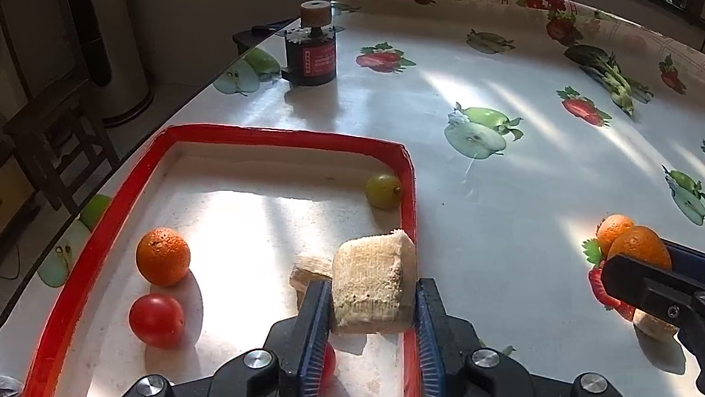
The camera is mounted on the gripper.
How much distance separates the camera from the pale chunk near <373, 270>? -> About 11.0 centimetres.
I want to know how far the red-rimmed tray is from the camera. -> Roughly 28.2 centimetres.
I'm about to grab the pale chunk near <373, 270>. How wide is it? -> 2.6 centimetres wide.
